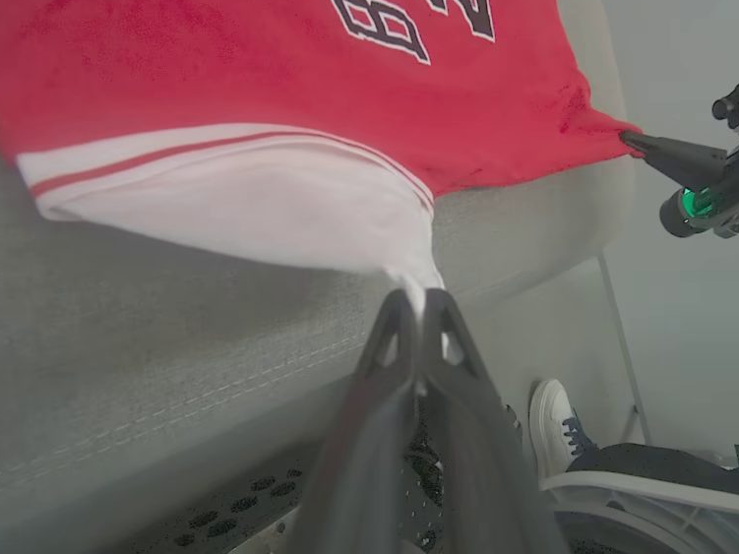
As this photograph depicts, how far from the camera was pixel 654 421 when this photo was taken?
4.027ft

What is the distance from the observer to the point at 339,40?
0.22 m

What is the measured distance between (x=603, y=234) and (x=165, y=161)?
17.24 inches

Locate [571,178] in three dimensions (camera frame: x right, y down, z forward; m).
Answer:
(0.183, -0.089, 0.418)

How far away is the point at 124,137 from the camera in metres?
0.16

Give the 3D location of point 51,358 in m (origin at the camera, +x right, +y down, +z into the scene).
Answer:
(-0.089, 0.023, 0.148)

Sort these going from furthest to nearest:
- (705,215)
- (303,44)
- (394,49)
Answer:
(705,215)
(394,49)
(303,44)

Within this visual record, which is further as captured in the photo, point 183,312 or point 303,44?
point 303,44

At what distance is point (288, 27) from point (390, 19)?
0.07 meters

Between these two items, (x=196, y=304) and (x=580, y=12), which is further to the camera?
(x=580, y=12)

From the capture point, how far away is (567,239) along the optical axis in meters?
0.41

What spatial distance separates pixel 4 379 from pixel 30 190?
51mm

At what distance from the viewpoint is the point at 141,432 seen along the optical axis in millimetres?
167

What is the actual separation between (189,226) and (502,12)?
0.29 m

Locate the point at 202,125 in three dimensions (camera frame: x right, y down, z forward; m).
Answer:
(-0.058, -0.052, 0.170)

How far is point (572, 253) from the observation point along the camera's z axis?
42.2 cm

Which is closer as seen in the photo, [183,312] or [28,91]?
[28,91]

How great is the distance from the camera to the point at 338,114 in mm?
219

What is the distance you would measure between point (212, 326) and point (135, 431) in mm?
40

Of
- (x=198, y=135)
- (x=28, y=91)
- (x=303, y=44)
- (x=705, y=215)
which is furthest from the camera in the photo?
(x=705, y=215)

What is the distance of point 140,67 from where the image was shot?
16.1 centimetres

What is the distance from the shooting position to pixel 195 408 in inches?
7.08

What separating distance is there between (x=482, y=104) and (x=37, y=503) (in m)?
0.28
